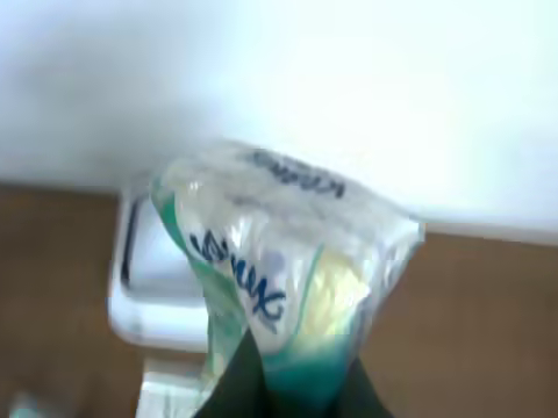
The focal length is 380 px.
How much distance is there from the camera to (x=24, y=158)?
407 mm

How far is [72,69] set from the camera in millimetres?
283

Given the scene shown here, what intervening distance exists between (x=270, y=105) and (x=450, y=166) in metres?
0.173

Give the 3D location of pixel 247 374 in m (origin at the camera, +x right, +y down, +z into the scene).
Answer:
(-0.006, 0.030, 0.068)

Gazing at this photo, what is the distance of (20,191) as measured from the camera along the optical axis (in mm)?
390

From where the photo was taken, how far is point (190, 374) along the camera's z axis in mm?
311

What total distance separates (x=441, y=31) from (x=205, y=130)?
0.200m

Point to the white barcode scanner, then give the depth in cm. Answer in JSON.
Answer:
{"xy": [157, 296], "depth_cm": 28.5}

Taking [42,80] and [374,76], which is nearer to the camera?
[374,76]

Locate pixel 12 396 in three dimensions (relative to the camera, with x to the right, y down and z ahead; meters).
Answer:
(-0.214, 0.151, 0.310)

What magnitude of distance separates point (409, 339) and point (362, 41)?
240 millimetres

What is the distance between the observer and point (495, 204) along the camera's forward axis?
0.357 meters

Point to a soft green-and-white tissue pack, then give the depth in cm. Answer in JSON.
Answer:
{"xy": [280, 262], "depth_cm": 7.1}

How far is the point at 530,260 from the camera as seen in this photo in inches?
13.50

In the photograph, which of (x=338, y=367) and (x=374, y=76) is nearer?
(x=338, y=367)

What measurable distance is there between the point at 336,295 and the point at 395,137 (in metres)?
0.267

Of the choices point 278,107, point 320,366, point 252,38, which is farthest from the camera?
point 278,107

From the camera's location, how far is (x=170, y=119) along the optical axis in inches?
12.75

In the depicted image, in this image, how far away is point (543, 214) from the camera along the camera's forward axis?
360 millimetres
